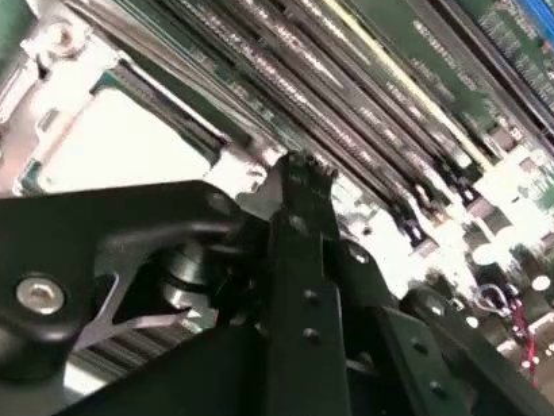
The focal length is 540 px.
Is the point at [266, 399] in excess of 4 centimeters from the lens? True or false? True.
Is the point at [416, 149] in excess of 12 centimeters from the lens? True or false? True.
Is the point at [30, 355] in excess of 10 centimeters from the lens? True or false? False.
Is the point at [338, 24] in excess of 7 centimeters from the lens? True or false? True.
Is the point at [373, 282] in excess of 30 centimeters from the lens? True or false? False.
Is the point at [256, 116] in excess of 12 centimeters from the lens? True or false? True.
Depth estimate for the point at [533, 12], please. About 14 centimeters.
